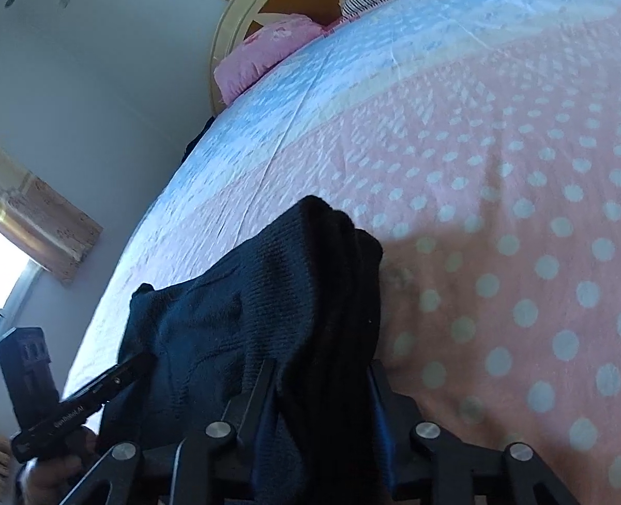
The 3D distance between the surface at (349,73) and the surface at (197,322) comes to 44.8 cm.
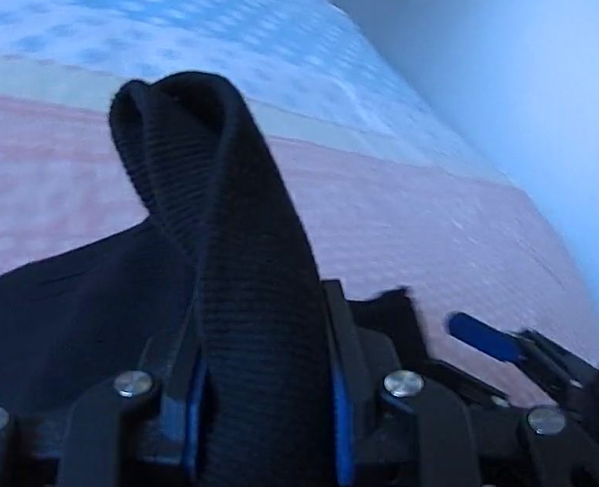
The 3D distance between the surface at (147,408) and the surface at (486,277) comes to 57.5 cm.
